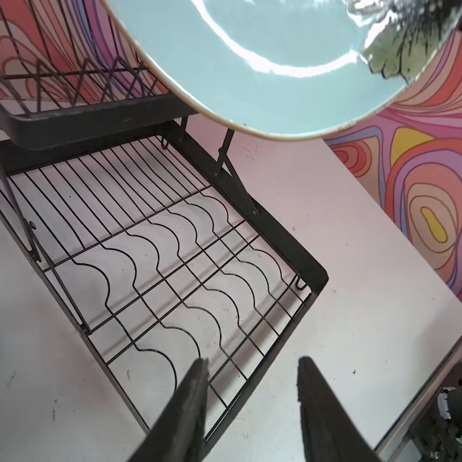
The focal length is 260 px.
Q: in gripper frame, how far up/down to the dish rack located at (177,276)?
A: 130 millimetres down
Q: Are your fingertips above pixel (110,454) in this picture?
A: yes
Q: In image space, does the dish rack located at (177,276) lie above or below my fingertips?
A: above
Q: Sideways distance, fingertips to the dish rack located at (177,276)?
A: 101 millimetres left
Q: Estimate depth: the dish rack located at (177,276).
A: approx. 358 millimetres
